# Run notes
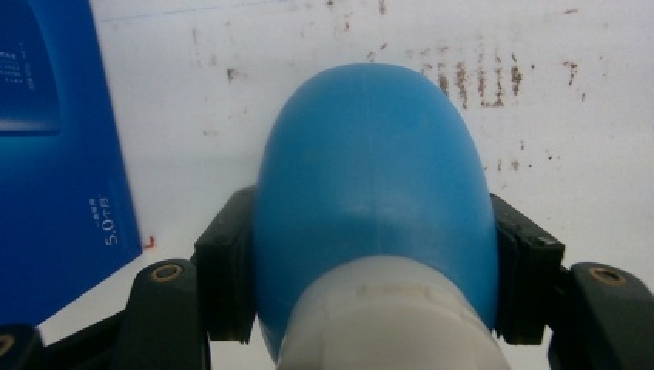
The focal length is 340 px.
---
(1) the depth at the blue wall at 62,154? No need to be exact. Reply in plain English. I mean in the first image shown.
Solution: Close to 7 inches.
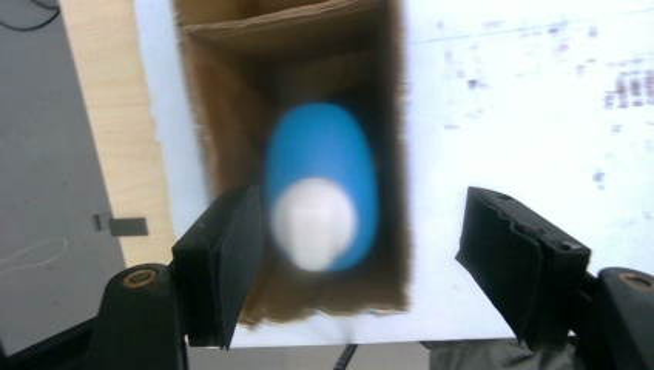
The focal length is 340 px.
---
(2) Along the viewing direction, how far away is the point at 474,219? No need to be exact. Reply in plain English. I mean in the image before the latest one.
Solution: About 3 inches from the camera.
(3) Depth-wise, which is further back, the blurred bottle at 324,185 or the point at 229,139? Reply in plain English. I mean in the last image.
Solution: The point at 229,139 is the farther one.
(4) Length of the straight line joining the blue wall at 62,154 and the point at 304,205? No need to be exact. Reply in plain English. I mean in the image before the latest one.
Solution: That's roughly 7 inches.
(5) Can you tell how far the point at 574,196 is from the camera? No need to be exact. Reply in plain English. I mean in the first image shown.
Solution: Its depth is about 9 inches.
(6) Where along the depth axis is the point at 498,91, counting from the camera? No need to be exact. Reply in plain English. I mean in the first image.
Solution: 8 inches.
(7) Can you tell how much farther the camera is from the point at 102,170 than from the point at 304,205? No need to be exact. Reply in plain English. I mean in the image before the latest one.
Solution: It's 5 inches farther away.
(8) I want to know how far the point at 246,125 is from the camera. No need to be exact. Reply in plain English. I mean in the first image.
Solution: About 9 inches from the camera.
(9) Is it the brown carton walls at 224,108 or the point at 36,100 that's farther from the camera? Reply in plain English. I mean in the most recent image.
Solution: The point at 36,100, it's more distant.
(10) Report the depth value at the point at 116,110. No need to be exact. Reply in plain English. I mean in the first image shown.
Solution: I'd say 9 inches.
